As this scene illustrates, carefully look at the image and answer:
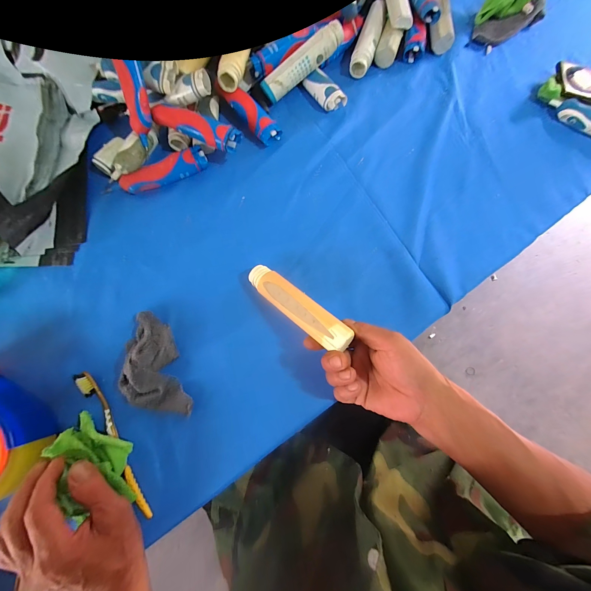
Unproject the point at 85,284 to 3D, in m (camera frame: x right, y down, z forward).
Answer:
(-0.290, -0.015, 0.370)

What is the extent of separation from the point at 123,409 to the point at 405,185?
503 millimetres

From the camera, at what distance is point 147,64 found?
0.360 metres

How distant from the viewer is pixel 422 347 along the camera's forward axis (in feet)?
3.191

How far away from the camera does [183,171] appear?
39.8 centimetres

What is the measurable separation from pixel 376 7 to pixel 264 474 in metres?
0.793

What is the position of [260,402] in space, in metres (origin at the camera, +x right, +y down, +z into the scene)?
(-0.046, 0.140, 0.349)

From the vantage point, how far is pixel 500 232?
39.7cm

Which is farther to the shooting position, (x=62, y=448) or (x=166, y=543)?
(x=166, y=543)

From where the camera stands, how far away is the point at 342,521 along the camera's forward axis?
12.98 inches

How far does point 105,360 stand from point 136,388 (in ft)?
0.241

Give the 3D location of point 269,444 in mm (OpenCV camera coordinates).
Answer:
(-33, 187, 336)

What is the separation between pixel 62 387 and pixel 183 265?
0.213 meters

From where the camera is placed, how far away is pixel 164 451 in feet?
1.070

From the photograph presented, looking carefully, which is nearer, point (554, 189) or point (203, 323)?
point (203, 323)

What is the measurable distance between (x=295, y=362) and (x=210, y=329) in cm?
12.5

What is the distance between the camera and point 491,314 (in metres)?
0.975

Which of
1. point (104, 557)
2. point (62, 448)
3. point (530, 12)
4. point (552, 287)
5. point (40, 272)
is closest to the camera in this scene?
point (104, 557)

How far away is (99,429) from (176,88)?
45.5 centimetres

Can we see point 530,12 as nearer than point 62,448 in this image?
No

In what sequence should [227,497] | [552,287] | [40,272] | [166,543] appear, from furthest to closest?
[552,287]
[166,543]
[227,497]
[40,272]

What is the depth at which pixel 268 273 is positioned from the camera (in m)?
0.351

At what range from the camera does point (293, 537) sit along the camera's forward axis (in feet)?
1.208
